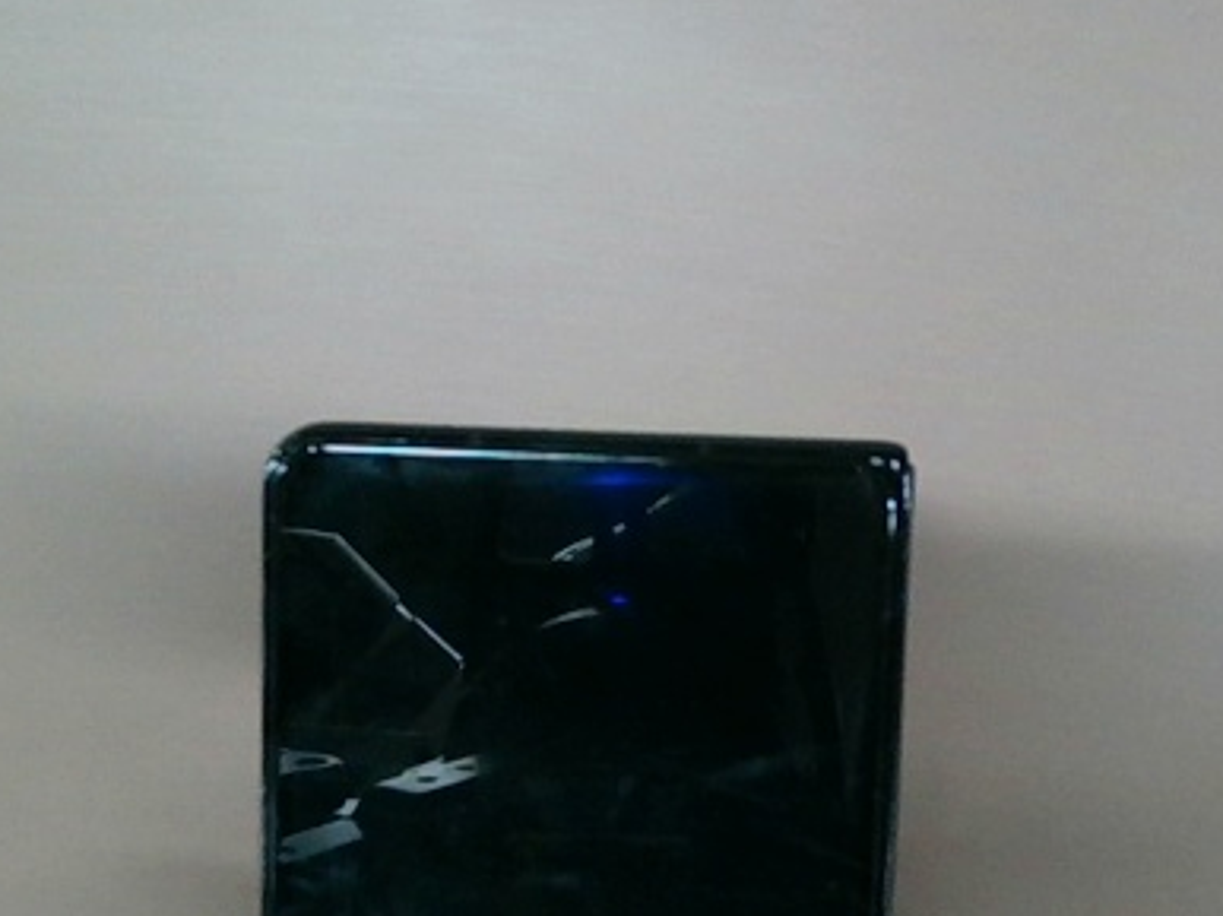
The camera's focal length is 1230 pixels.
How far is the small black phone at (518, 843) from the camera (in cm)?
14.4
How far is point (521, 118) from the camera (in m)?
0.19
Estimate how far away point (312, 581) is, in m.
0.14
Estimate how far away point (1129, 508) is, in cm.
20.8
